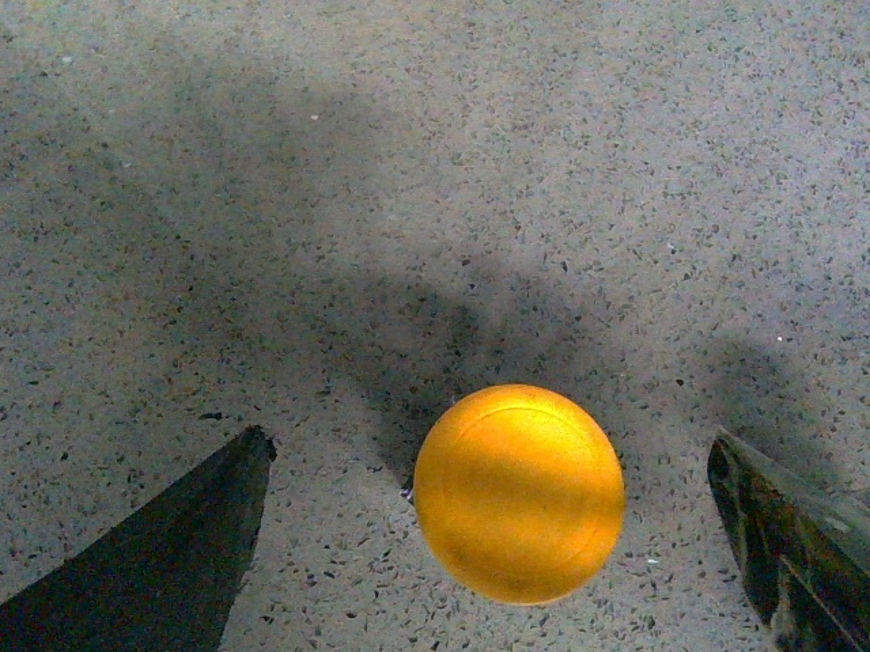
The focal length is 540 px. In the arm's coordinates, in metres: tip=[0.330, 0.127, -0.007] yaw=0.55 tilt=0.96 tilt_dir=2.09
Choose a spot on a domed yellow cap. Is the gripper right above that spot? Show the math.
Domed yellow cap: at (518, 474)
Spot straight below the gripper: (482, 447)
Offset right in the image: about 0.004 m
Offset up in the image: about -0.006 m
Image right, in the arm's axes = (cos(yaw), sin(yaw)) = (cos(0.55), sin(0.55)) = (0.853, 0.523)
Image up, in the arm's axes = (-sin(yaw), cos(yaw)) = (-0.523, 0.853)
Move = offset right * image right + offset up * image up = 0.004 * (0.853, 0.523) + (-0.006) * (-0.523, 0.853) = (0.007, -0.003) m
Target = tip + move = (0.330, 0.127) + (0.007, -0.003) = (0.337, 0.124) m
Distance to move = sqrt(0.007^2 + (-0.003)^2) = 0.008 m
Lined up (within 0.02 m)? 0.008 < 0.02, so yes
